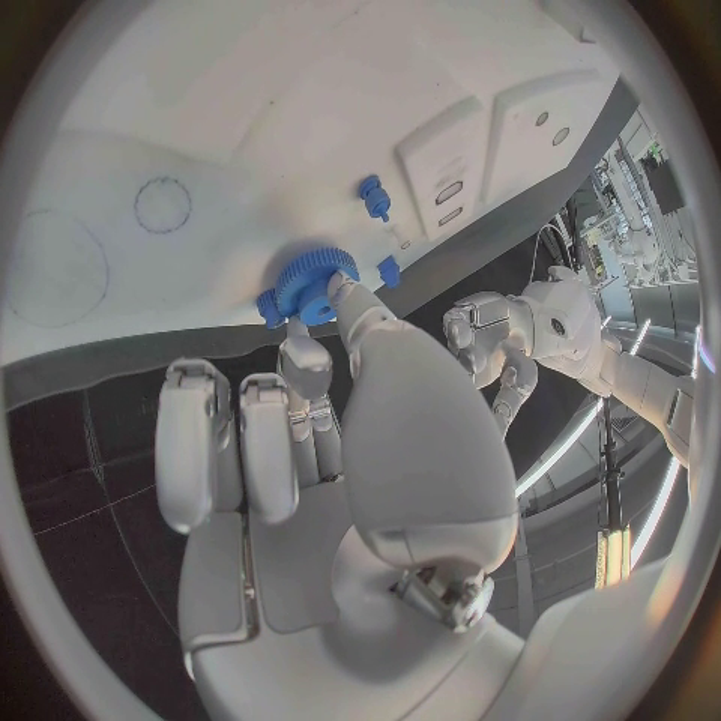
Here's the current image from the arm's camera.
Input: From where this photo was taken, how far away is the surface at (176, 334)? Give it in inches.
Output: 4.7 in.
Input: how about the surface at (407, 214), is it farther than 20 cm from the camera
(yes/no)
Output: No.
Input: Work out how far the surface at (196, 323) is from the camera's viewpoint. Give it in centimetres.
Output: 12.4 cm.
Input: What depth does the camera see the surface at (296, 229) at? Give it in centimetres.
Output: 10.6 cm.
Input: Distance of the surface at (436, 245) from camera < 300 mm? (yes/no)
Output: Yes.
